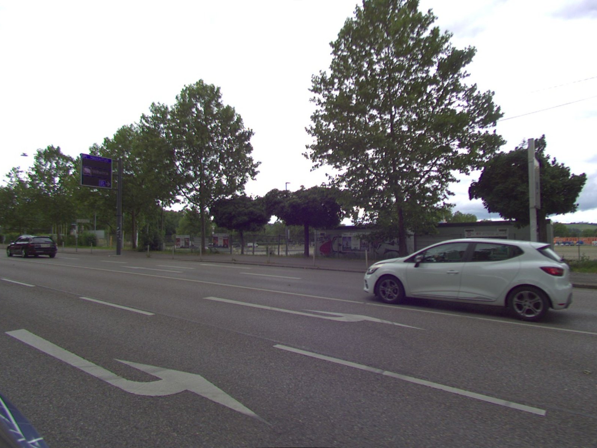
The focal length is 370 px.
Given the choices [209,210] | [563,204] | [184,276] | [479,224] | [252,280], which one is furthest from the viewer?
[209,210]

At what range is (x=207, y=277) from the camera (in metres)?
12.4

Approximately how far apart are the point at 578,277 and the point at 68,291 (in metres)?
10.7

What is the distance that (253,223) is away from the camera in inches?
1095

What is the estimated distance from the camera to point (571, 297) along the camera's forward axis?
6.09 meters

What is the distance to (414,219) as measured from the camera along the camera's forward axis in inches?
834

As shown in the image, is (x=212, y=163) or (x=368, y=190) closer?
(x=368, y=190)

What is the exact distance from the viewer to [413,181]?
63.5ft

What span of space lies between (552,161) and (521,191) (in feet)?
10.7

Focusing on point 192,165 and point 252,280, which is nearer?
point 252,280

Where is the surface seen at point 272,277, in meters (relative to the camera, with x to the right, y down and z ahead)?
(-0.88, 1.80, 12.91)

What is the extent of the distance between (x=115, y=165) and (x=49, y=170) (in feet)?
61.1

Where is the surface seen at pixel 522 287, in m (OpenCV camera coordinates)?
(3.95, 1.08, 6.54)

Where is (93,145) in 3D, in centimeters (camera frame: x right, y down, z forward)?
(-1956, -727, 3550)

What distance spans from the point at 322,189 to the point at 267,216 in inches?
190

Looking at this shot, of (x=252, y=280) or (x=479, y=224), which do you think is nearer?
(x=252, y=280)

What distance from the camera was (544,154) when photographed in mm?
16326

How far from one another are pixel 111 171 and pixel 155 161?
3578mm

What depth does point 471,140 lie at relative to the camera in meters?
19.1

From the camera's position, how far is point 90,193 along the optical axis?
34361 mm

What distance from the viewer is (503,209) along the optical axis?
16.8 metres

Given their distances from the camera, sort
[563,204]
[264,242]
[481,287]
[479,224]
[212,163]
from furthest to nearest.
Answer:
[212,163], [264,242], [479,224], [563,204], [481,287]

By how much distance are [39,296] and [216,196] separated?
21174 mm
